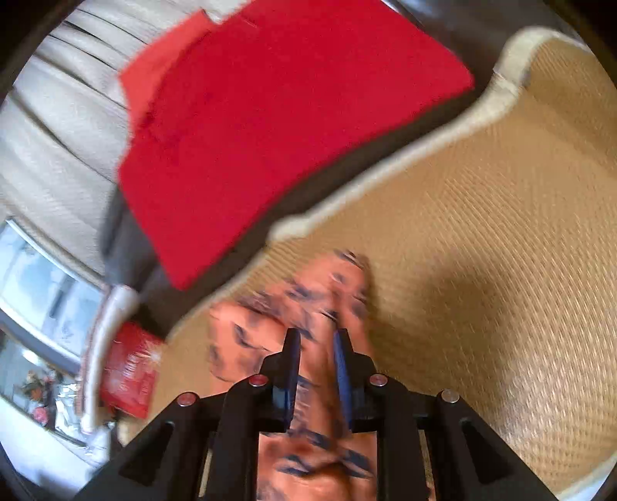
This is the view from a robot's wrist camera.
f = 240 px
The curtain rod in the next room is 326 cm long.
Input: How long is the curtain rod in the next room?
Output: 326 cm
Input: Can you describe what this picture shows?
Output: A black two-fingered gripper is held close to crumpled orange fabric with dark markings on a tan textured surface, with a bright red cloth and a red packet farther back.
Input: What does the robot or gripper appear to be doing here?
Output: It seems to be handling a piece of patterned orange fabric.
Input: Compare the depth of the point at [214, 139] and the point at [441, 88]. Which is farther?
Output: the point at [214, 139]
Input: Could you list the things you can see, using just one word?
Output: Fabrics
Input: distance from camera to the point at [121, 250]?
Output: around 0.684 meters
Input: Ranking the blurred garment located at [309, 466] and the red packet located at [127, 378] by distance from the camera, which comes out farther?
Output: the red packet
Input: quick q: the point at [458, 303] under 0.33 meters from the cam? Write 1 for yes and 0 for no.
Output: 1
